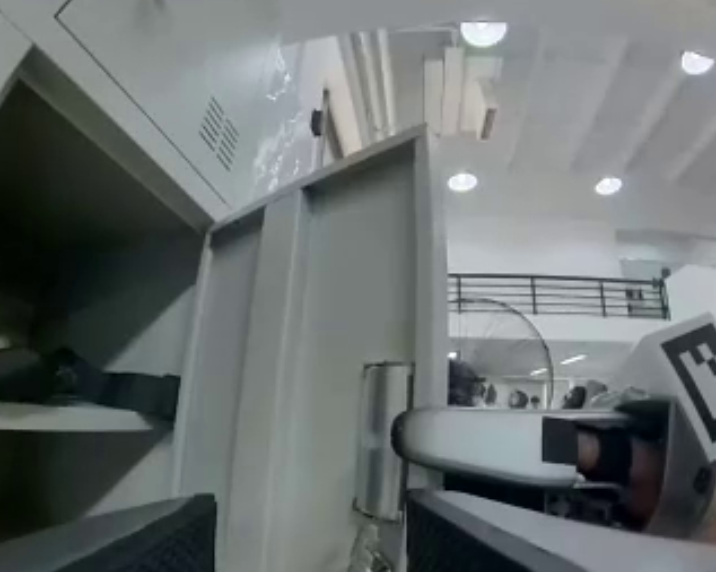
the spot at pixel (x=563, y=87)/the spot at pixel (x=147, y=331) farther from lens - the spot at pixel (x=563, y=87)
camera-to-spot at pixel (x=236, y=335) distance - 29.0 cm
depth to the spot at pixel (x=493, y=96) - 427.8 cm
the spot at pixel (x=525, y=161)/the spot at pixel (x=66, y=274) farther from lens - the spot at pixel (x=525, y=161)
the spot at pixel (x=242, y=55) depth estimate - 40.3 cm
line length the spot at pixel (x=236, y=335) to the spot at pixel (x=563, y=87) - 569.7 cm
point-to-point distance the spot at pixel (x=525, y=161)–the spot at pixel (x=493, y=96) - 160.7 cm
